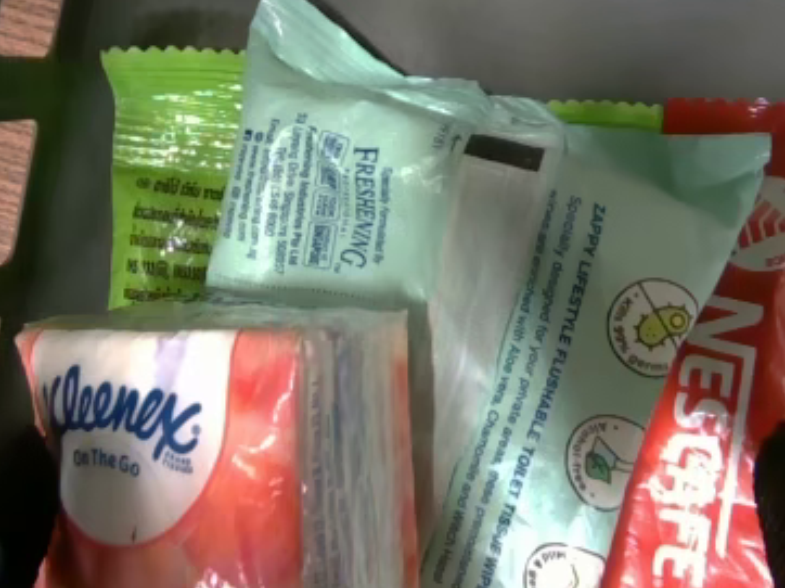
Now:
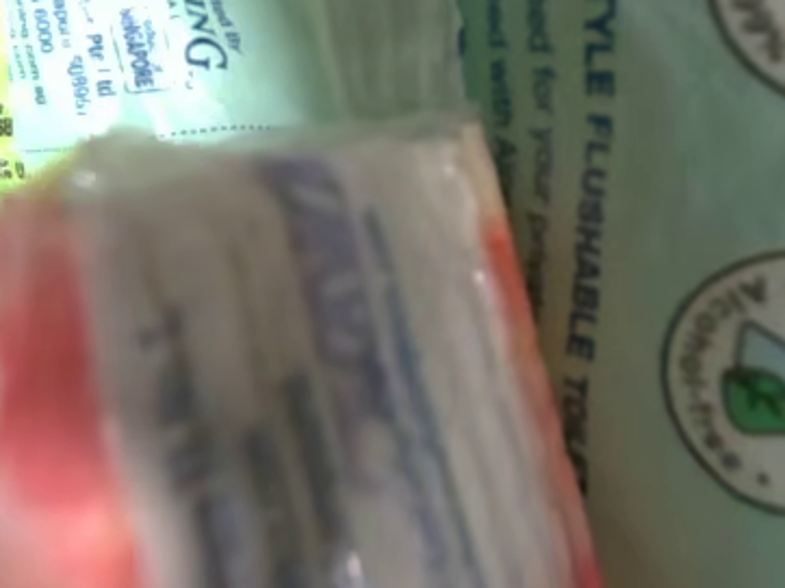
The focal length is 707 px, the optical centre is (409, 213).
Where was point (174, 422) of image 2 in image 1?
moved
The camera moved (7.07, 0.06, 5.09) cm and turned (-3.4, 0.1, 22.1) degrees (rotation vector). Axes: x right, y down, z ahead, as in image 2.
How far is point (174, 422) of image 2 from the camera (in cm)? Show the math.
Match in image 1: it moved, so can't triangulate
Depth ≈ 5.6 cm
